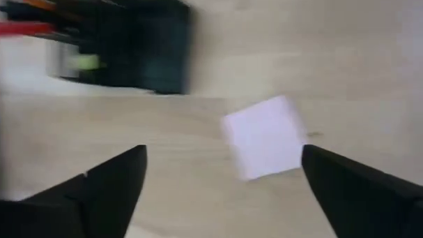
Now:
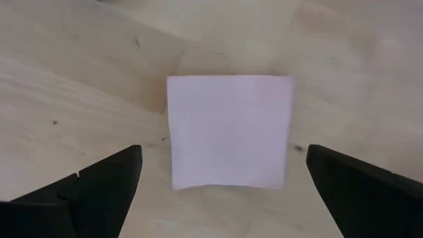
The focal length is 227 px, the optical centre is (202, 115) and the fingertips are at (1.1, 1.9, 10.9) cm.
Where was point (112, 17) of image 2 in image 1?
[190, 101]
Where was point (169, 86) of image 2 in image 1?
[224, 122]
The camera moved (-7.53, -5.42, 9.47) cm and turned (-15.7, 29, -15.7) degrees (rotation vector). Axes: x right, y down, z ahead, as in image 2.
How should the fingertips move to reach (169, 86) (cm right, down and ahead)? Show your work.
In image 1: (224, 122)
Lens distortion: small
Corrected for the turn = (224, 122) rotated by (15.7, -29, 15.7) degrees = (109, 45)
Disparity in x = 109 - 169 = -60 px
Pixels from centre = 109 - 202 = -93 px
Depth = (focal length * move right - pixels from centre * move ahead) / disparity = (227 * (-7.53) - (-93) * 9.47) / (-60) = (-1709.31 - (-880.71)) / (-60) = -828.6 / (-60) = 13.8 cm
Right of the camera = (x - centre x) * depth / focal length = (169 - 202) * 13.8 / 227 = -2.0 cm
Down from the camera = (y - centre y) * depth / focal length = (86 - 115) * 13.8 / 227 = -1.8 cm
From the fingertips = (right, down, depth) - fingertips = (-2.0, -1.8, 13.8) - (1.1, 1.9, 10.9) = (-3.1, -3.7, 2.9) cm
Between the fingers? no
